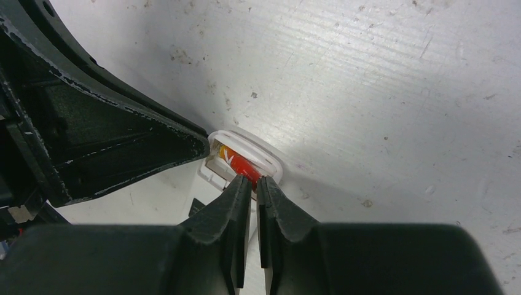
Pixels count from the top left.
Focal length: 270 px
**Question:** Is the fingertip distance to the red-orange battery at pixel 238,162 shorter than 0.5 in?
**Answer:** No.

